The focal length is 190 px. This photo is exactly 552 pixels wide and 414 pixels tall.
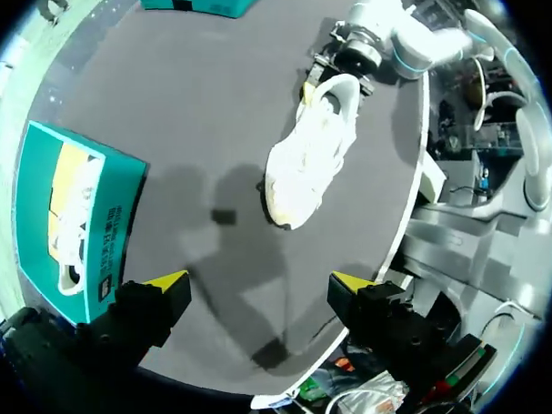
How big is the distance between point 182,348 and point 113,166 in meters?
0.472

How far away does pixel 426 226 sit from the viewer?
59.8cm

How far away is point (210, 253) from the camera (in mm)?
353

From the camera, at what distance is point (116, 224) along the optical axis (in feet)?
0.832

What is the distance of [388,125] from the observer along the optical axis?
411 millimetres

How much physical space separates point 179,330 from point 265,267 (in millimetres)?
280

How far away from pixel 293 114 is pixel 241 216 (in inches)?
8.89

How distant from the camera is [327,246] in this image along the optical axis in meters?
0.409

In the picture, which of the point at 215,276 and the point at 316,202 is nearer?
the point at 316,202

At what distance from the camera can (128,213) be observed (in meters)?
0.292

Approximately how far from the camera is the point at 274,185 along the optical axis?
0.305 m

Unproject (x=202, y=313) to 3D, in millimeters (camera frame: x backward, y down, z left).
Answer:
(-365, 242, 164)

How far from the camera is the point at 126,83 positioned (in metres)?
0.256

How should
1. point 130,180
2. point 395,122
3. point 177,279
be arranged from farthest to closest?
point 395,122 → point 130,180 → point 177,279

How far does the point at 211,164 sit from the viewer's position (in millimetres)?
332

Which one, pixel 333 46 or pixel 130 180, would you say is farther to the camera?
pixel 333 46

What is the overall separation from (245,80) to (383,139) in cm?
35.2

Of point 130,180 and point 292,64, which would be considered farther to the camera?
point 292,64

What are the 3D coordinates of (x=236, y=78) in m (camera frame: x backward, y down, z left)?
(-0.317, -0.255, 0.075)

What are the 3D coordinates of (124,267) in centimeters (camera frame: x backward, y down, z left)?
(-31.1, 13.4, 33.2)

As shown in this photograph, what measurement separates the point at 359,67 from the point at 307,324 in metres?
0.584

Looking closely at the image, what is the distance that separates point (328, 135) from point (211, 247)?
11.34 inches

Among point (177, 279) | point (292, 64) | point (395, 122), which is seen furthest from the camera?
point (395, 122)
